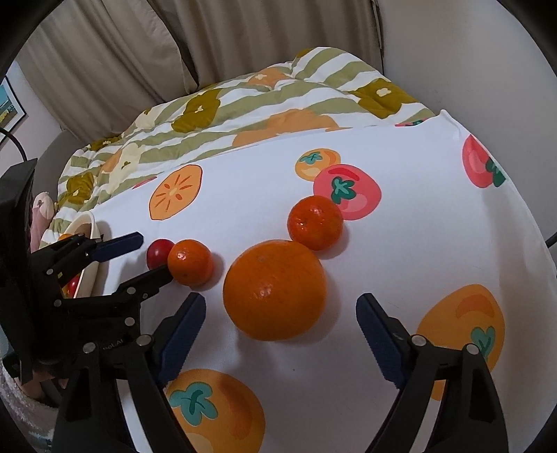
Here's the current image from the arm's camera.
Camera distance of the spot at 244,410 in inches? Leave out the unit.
4.3
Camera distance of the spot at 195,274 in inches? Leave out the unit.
5.7
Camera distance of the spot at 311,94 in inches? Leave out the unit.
21.3
